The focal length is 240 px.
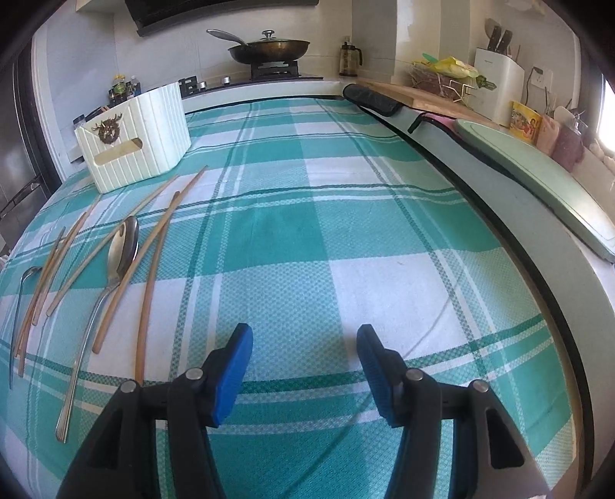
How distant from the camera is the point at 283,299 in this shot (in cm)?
14.3

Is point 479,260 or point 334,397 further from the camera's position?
point 479,260

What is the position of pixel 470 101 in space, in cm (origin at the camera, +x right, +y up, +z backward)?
(52.6, 51.8, -46.3)

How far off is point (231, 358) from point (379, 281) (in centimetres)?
10.4

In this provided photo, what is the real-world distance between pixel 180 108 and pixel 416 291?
1.330 feet

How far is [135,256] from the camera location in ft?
0.526

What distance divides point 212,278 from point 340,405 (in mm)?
115

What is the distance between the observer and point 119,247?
15.6cm

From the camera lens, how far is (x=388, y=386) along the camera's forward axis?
70 mm

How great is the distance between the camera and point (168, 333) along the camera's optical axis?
0.127 m

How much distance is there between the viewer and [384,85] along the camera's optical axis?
0.397 metres

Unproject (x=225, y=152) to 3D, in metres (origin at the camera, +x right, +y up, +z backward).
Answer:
(-0.114, 0.164, -0.301)

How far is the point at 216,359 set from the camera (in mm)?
84

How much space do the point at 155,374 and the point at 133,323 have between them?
0.147 ft

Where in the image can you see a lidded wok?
(268, 47)

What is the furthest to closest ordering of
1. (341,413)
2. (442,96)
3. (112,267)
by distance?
(442,96)
(112,267)
(341,413)

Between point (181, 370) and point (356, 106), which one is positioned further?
point (356, 106)

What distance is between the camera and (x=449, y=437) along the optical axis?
0.261ft
